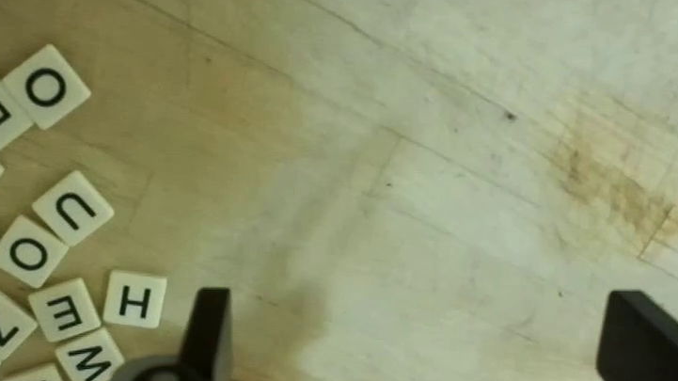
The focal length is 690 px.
Q: Estimate depth: the desk located at <371, 89>. Report lengths in centimeters. Tell me briefly.
A: About 22.9 cm.
Q: Looking at this photo, what's the depth of pixel <96, 3>? Report lengths in centimeters. Tell me briefly.
A: Approximately 20.2 cm.
Q: Say the depth of pixel <197, 71>. Report lengths in centimeters. Tell me briefly.
A: Around 21.4 cm.
Q: How far is pixel <482, 87> from me, looking through this camera? Report lengths in centimeters. Tell me briefly.
A: 23.8 cm.
Q: From the camera, how far is pixel <452, 272>? Report lengths in centimeters. Tell me briefly.
A: 25.4 cm or so.
Q: In three-dimensional space, how far apart are the desk located at <371, 89> and pixel <484, 4>? Report lengths in centimeters. Tell me briefly.
A: About 4.5 cm, straight-line.
